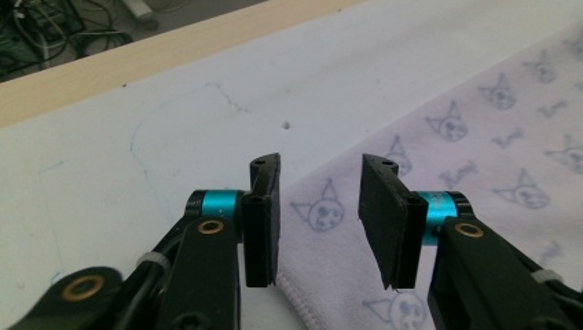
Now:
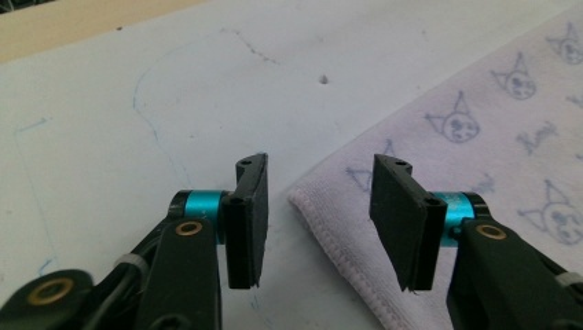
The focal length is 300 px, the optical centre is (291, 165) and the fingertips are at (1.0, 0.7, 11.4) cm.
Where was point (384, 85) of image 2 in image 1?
[338, 129]
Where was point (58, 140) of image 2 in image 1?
[71, 179]
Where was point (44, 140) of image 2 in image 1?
[61, 179]
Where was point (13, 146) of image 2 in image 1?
[37, 183]
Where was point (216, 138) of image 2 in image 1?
[194, 175]
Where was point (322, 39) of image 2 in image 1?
[289, 90]
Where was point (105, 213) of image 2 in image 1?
[103, 236]
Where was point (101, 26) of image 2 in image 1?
[111, 83]
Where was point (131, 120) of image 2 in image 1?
[128, 161]
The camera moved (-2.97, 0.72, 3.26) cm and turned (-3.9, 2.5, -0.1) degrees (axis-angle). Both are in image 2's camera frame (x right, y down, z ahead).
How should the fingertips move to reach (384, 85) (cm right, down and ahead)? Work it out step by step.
Match in image 1: (338, 129)
Lens distortion: small
With the camera's turn undone = (338, 129) rotated by (3.9, -2.5, 0.1) degrees = (325, 108)
Parallax in x = 325 - 384 = -59 px
Pixels from centre = 325 - 291 = 34 px
Depth = (focal length * move right - pixels from centre * move ahead) / parallax = (300 * (-2.97) - 34 * 3.26) / (-59) = (-891 - 110.84) / (-59) = -1001.84 / (-59) = 17.0 cm
Right of the camera = (x - centre x) * depth / focal length = (384 - 291) * 17.0 / 300 = 5.3 cm
Down from the camera = (y - centre y) * depth / focal length = (85 - 165) * 17.0 / 300 = -4.5 cm
Offset = (right, down, depth) - fingertips = (5.3, -4.5, 17.0) - (1.0, 0.7, 11.4) = (4.3, -5.2, 5.6) cm
Is that point where the fingertips would close? no
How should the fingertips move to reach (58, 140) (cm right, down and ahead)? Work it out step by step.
Match in image 1: (71, 179)
Lens distortion: small
With the camera's turn undone = (71, 179) rotated by (3.9, -2.5, 0.1) degrees = (50, 158)
Parallax in y = 158 - 140 = 18 px
Pixels from centre = 158 - 165 = -7 px
Depth = (focal length * move down - pixels from centre * move ahead) / parallax = (300 * 0.72 - (-7) * 3.26) / 18 = (216 - (-22.82)) / 18 = 238.82 / 18 = 13.3 cm
Right of the camera ~ -10.5 cm
Down from the camera ~ -1.1 cm
Offset = (right, down, depth) - fingertips = (-10.5, -1.1, 13.3) - (1.0, 0.7, 11.4) = (-11.5, -1.8, 1.9) cm
Is that point where the fingertips would close? no
